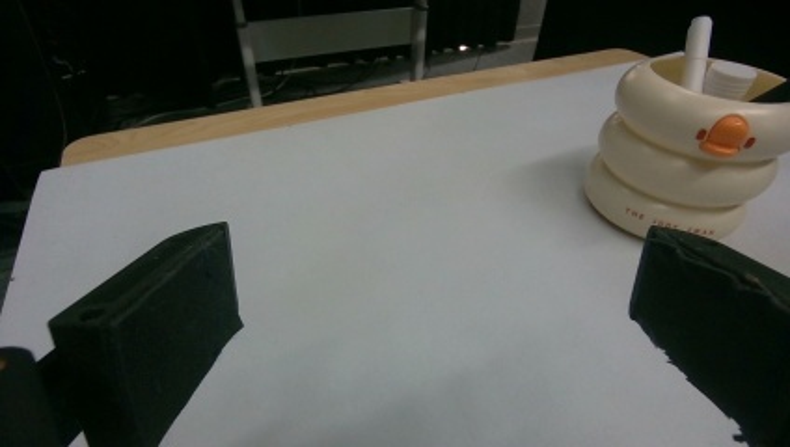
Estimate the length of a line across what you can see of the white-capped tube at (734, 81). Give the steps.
Physical span ≈ 2.8 cm
Edge pixels: (706, 74), (751, 86)
Apparent span = √((751 − 706)² + (86 − 74)²) = 47 px
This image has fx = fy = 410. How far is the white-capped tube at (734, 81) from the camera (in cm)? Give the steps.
Distance from the camera = focal length × physical span ÷ apparent span = 410 × 2.8 ÷ 47 = 24.4 cm
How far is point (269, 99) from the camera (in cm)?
184.9
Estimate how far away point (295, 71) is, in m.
2.021
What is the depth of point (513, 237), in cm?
27.3
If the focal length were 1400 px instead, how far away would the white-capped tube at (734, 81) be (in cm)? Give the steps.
Distance from the camera = focal length × physical span ÷ apparent span = 1400 × 2.8 ÷ 47 = 83.4 cm
